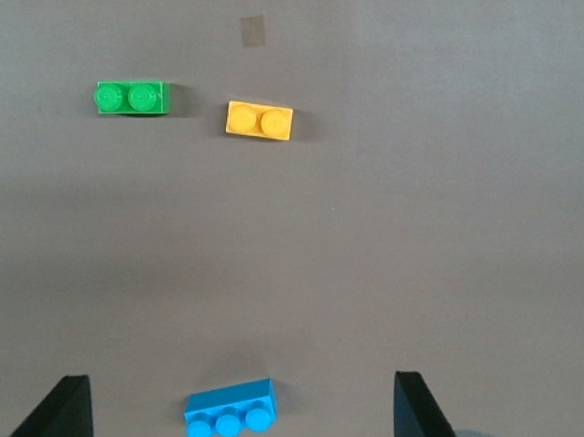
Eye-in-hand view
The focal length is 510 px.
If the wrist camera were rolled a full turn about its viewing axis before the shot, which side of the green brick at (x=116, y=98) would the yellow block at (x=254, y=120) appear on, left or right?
right
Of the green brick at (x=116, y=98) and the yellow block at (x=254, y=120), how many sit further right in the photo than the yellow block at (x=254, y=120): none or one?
none
